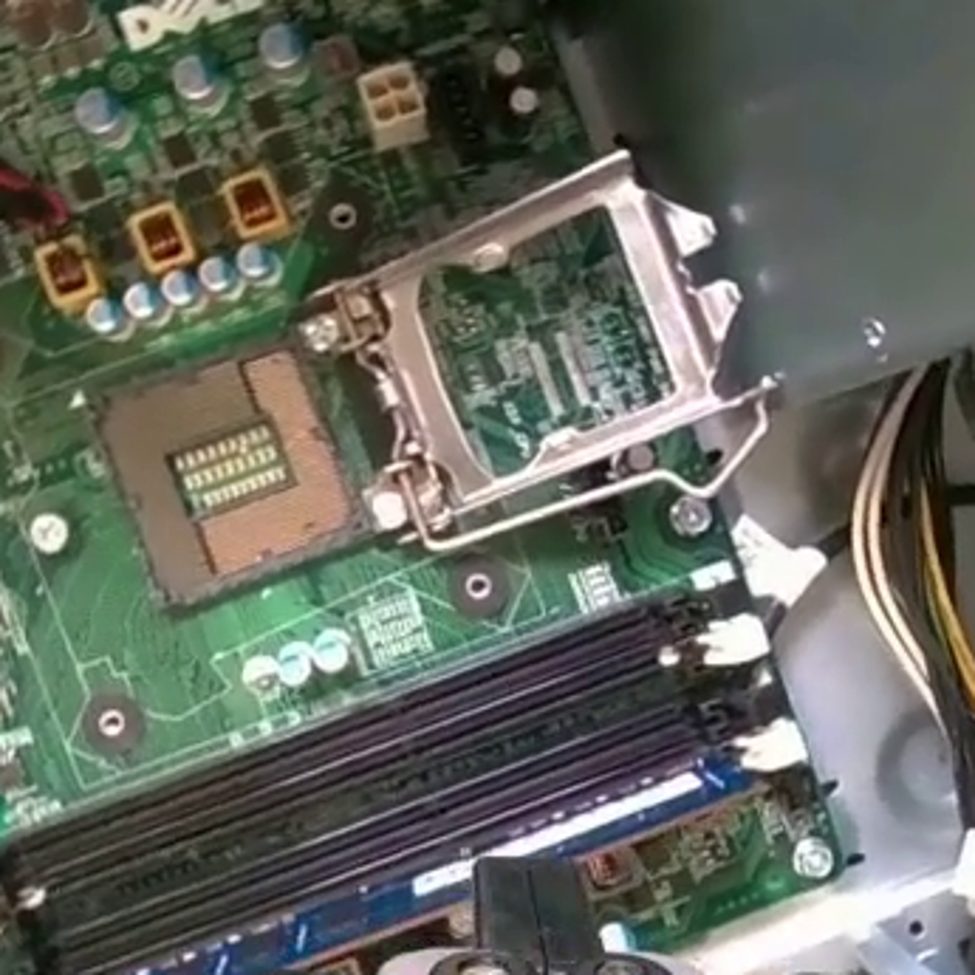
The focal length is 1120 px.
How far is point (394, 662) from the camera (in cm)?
21.5
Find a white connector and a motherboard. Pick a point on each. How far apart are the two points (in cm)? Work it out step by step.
White connector: at (394, 97), depth ≈ 19.8 cm
Motherboard: at (46, 662), depth ≈ 21.2 cm
Gap across the image ≈ 12.1 cm
Depth gap = 21.2 − 19.8 = 1.4 cm
Straight-line distance = √(gap across the image² + depth gap²) = √(12.1² + 1.4²) = 12.2 cm
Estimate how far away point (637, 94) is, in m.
0.21
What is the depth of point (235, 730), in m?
0.21
